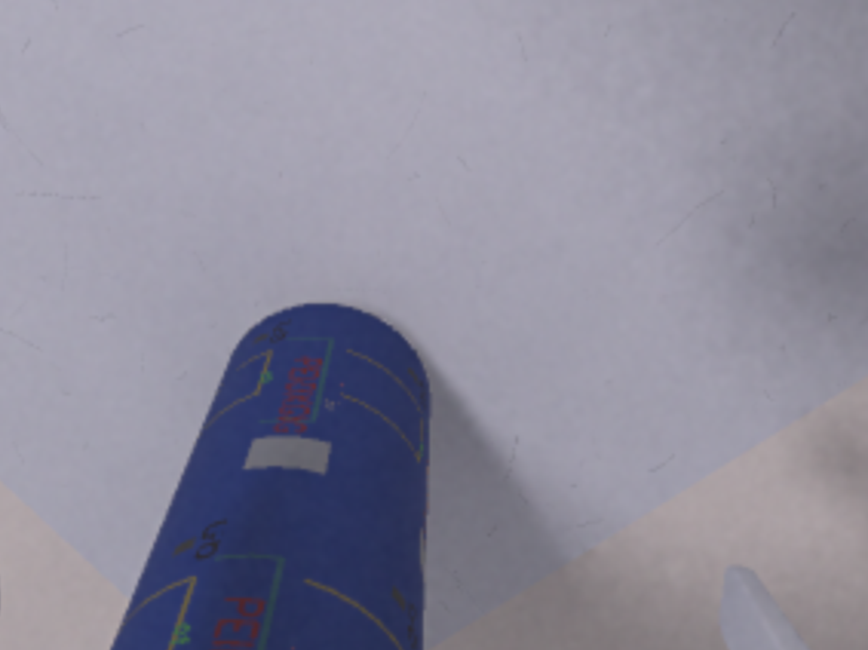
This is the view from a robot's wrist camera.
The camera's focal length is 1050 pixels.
Input: Side offset from my fingertips to the can in meters?
Output: That's 0.013 m left.
Input: Tool tip moves 0.021 m along its heading. Still short of the can afterwards? Yes or no?
Output: yes
Input: How far to the left or right of where the gripper is pointing is the spot at pixel 164,341 in meters?
Output: My estimate is 0.052 m left.
Input: What is the projected distance from the fingertips to the spot at pixel 164,341 along the approach direction in meters?
Output: Roughly 0.147 m ahead of the tips.
